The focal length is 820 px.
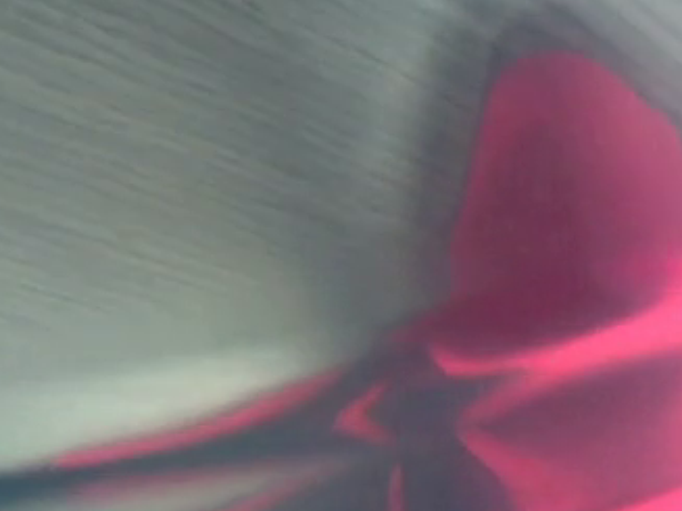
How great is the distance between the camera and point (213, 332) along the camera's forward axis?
0.434 ft

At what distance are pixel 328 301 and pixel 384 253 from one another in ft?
0.041

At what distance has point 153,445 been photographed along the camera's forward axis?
0.150 metres

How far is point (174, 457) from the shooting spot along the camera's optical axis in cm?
15.4

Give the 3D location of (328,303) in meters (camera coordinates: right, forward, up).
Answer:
(-0.002, 0.132, -0.008)

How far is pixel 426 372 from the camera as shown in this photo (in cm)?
14.8

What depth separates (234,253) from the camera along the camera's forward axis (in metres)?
0.122

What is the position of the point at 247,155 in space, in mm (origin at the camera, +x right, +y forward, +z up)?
(-12, 110, 13)

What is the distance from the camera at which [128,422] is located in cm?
14.4

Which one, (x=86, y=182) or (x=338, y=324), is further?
(x=338, y=324)

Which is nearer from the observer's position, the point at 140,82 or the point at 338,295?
the point at 140,82

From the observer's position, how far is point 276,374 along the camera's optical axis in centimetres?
14.2

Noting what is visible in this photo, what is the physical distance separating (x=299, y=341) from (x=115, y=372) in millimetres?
30

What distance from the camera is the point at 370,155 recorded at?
11.3 centimetres

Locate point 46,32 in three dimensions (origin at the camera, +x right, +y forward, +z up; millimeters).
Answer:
(-32, 94, 24)

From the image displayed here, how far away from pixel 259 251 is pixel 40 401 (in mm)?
46

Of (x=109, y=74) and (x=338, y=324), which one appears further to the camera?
(x=338, y=324)

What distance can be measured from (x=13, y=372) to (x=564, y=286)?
90mm

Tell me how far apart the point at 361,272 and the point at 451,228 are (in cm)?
1.6

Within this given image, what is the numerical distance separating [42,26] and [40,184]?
2.2 centimetres

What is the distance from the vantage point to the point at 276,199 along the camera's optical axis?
0.116 meters

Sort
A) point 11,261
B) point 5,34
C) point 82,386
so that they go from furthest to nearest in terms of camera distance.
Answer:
point 82,386 → point 11,261 → point 5,34

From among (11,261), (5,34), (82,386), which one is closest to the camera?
(5,34)
